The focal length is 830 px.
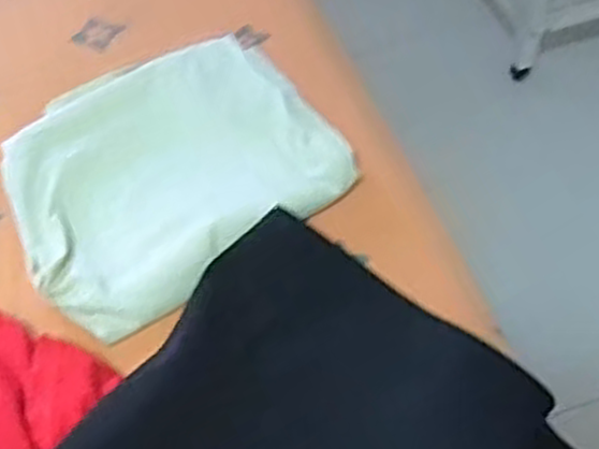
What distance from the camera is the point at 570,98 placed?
152.1cm

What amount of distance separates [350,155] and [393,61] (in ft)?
3.939

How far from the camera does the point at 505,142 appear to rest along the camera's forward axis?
5.159 ft

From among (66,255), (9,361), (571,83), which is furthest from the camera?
(571,83)

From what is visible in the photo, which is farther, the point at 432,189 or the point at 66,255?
the point at 432,189

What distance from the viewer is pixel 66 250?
0.670 metres

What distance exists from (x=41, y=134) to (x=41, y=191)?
0.059 meters

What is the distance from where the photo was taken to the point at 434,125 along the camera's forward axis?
1.740m

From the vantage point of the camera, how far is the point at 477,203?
65.87 inches

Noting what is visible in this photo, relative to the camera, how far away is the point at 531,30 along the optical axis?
142.7cm

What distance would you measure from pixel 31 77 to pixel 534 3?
901mm

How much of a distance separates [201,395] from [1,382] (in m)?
0.142

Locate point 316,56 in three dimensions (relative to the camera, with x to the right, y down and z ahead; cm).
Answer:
(1.7, -17.0, 84.0)

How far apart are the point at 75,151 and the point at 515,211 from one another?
1.068 m

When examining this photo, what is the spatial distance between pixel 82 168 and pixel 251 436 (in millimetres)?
286

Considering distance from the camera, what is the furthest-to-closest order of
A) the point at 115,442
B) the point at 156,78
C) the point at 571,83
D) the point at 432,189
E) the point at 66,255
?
the point at 432,189 → the point at 571,83 → the point at 156,78 → the point at 66,255 → the point at 115,442

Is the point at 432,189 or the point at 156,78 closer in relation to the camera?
the point at 156,78

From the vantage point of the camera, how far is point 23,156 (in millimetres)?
711

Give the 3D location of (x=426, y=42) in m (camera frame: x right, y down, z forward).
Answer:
(0.265, -0.380, 1.745)

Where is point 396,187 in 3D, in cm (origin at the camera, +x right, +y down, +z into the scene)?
(8.5, -3.2, 73.1)

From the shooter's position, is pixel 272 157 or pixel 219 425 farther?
pixel 272 157

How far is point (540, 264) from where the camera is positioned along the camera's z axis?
1.579m

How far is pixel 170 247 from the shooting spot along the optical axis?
0.672 m
